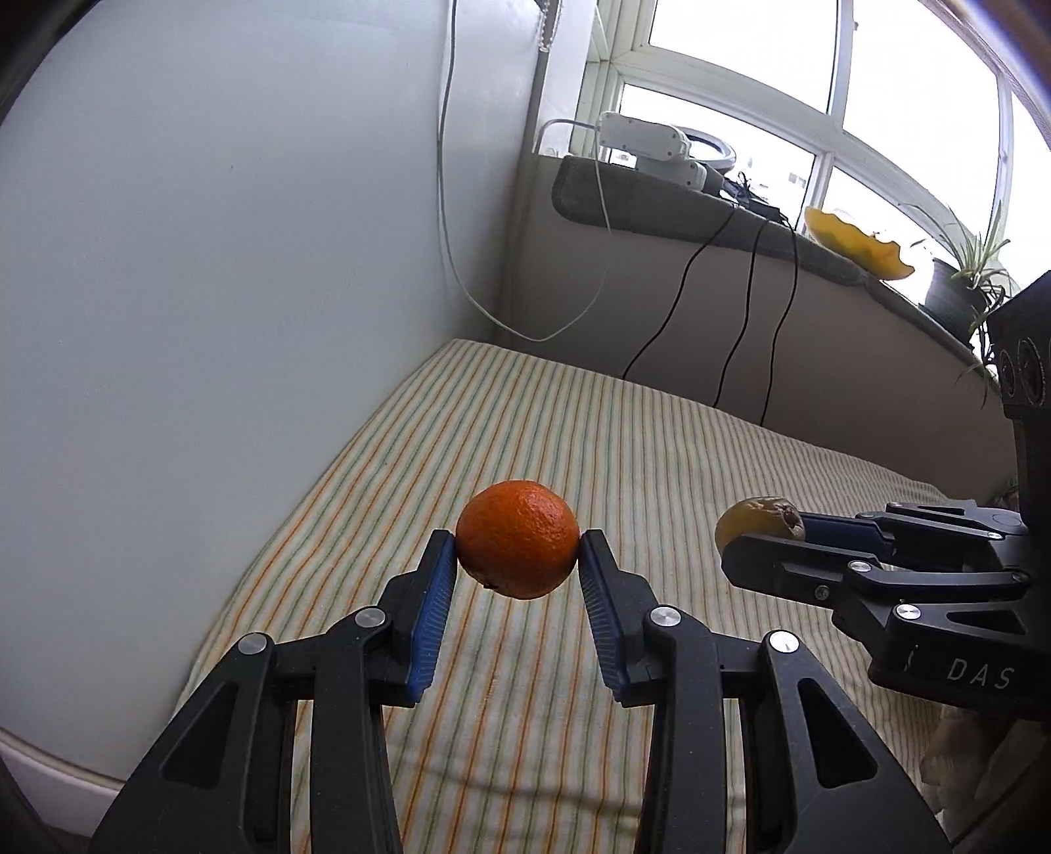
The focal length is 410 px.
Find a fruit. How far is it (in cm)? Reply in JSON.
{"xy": [516, 532], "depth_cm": 10.8}
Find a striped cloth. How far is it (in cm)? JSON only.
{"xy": [516, 754], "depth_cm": 12.8}
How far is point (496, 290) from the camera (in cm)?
49.6
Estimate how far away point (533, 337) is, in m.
0.529
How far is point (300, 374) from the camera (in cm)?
18.8
